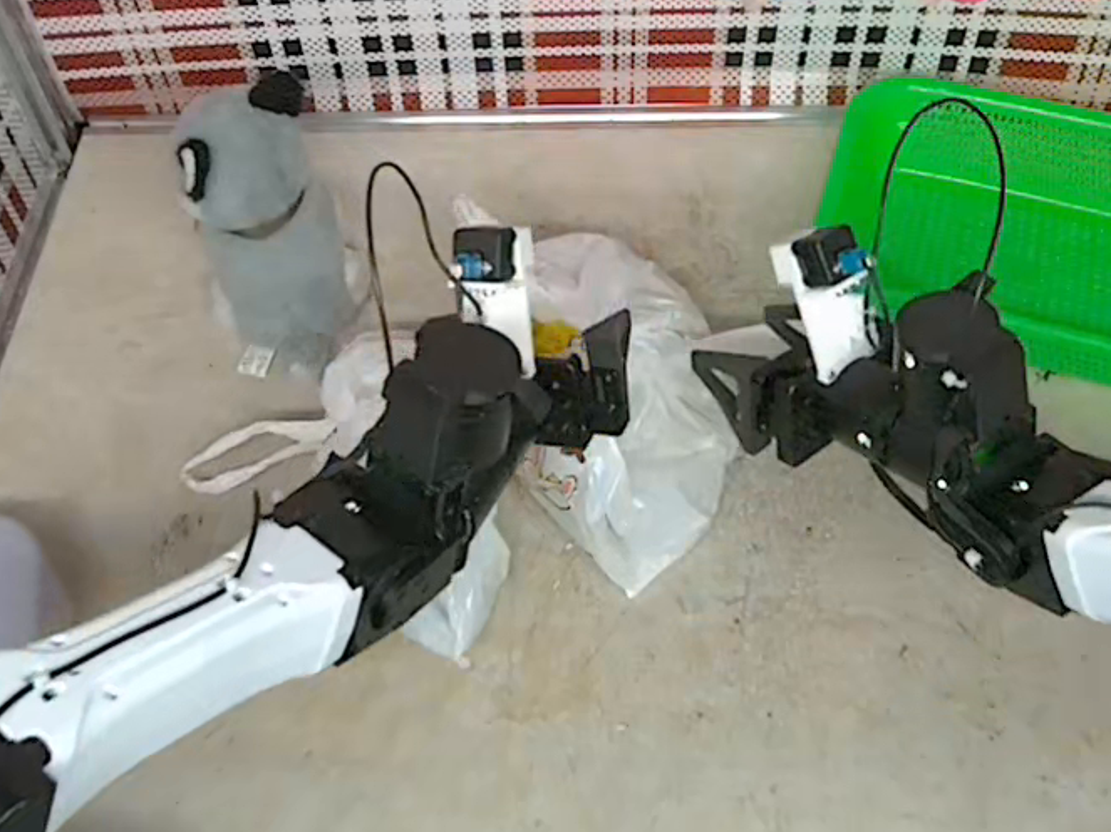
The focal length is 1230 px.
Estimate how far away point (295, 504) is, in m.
0.62
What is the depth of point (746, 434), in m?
0.78
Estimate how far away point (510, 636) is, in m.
0.90
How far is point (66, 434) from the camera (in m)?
1.03
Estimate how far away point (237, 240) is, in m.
1.01
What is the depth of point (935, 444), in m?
0.67
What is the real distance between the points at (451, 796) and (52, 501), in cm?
39.8
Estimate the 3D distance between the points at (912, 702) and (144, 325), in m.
0.70
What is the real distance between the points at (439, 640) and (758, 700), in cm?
23.4
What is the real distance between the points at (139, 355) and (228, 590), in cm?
57.1
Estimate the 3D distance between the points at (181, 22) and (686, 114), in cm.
51.3
